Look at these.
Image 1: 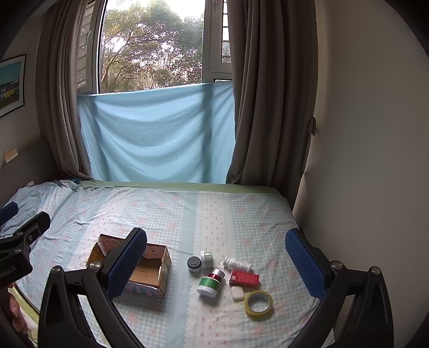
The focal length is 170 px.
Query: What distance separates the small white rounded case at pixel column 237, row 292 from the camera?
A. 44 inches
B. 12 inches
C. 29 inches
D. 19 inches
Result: D
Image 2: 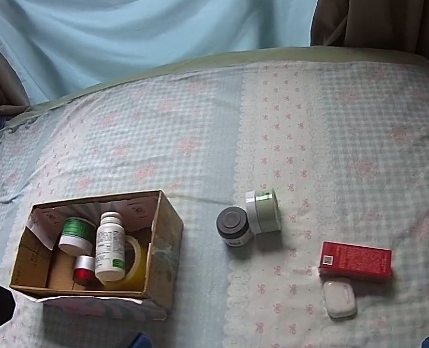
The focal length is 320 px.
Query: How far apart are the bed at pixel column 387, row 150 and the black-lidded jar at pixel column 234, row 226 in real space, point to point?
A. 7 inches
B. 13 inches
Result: B
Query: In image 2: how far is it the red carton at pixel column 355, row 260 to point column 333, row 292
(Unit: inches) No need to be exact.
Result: 2 inches
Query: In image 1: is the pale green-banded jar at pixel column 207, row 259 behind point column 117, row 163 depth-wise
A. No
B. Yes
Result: A
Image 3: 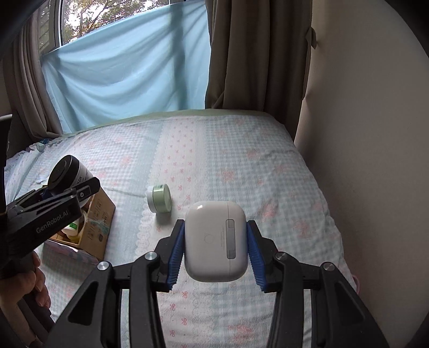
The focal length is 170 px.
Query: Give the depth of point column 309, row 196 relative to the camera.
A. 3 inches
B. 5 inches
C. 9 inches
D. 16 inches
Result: D
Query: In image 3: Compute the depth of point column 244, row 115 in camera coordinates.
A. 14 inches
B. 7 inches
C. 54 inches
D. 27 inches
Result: D
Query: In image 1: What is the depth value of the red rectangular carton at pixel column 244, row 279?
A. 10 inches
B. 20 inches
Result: B
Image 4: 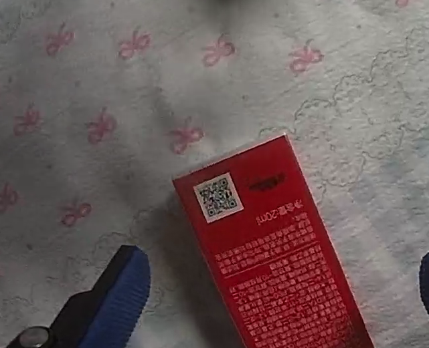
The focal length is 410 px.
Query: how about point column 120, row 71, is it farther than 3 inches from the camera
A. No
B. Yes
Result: B
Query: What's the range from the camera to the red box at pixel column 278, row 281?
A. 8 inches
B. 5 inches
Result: B
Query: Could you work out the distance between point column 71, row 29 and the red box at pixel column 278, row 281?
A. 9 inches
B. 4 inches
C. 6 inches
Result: C
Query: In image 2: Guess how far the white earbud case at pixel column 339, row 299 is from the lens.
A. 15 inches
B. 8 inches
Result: A
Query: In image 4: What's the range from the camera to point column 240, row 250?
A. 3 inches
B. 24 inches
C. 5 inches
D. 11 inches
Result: C
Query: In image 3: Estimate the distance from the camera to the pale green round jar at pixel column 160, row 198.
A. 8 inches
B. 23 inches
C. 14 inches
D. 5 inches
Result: C
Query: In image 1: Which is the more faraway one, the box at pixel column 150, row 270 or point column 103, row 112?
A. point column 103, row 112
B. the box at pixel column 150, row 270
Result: A
